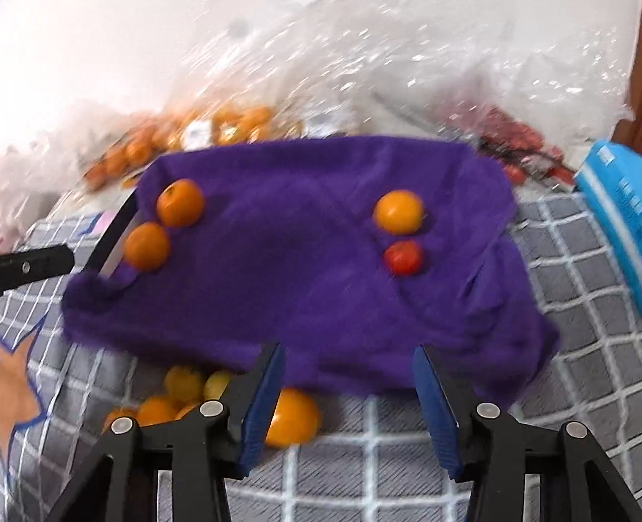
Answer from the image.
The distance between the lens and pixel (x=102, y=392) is 177 millimeters.
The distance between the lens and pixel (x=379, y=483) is 128 millimeters.
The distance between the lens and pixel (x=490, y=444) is 58 millimeters.
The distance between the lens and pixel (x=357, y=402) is 159 millimeters.
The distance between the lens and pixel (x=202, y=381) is 162 millimeters.
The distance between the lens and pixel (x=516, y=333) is 137 millimeters.
